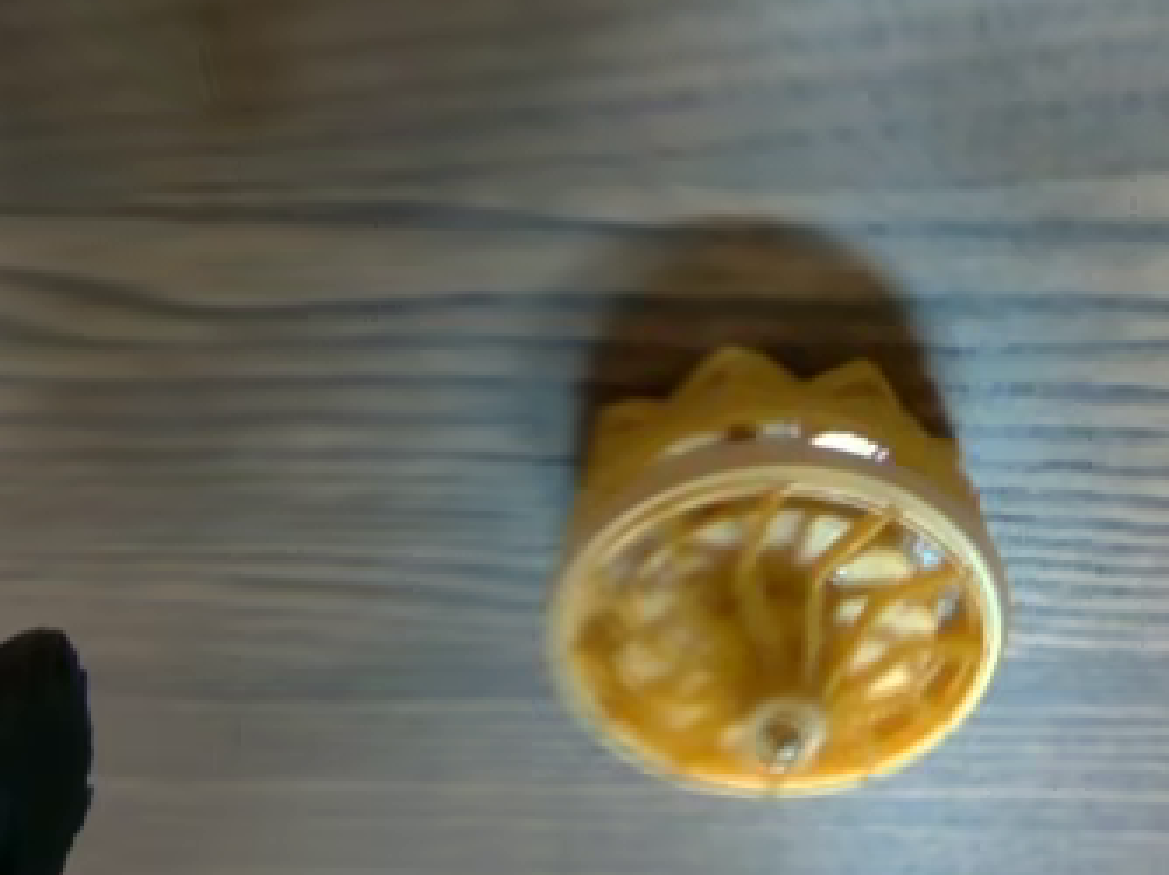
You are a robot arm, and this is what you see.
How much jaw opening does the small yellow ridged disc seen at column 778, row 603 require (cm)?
4.7 centimetres

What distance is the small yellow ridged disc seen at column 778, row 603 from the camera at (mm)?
123 millimetres

